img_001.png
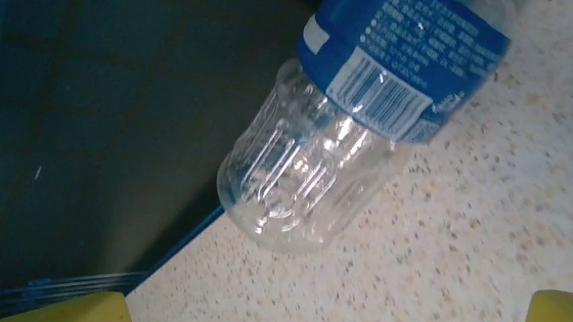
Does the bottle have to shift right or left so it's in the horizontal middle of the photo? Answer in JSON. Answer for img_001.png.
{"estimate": "left"}

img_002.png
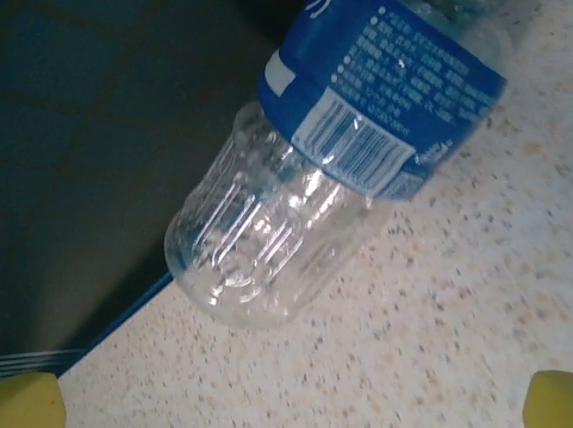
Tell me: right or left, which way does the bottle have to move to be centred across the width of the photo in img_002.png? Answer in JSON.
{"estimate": "left"}

